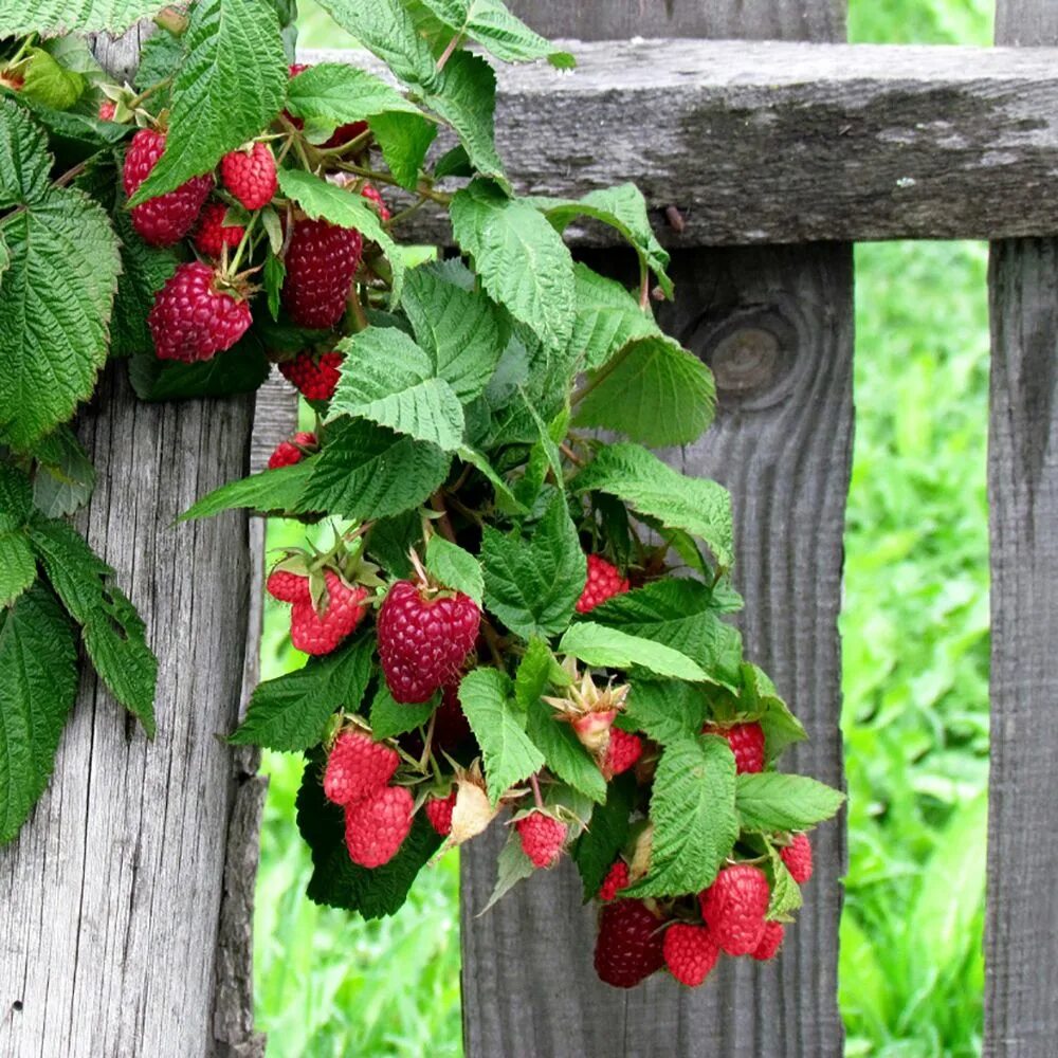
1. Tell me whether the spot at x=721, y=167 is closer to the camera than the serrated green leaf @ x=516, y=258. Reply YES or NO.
NO
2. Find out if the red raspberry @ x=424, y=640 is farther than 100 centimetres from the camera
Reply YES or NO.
NO
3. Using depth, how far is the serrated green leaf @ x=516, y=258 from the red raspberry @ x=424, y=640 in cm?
8.3 centimetres
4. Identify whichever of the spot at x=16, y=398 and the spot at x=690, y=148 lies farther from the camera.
the spot at x=690, y=148
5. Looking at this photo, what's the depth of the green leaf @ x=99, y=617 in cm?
50.9 centimetres
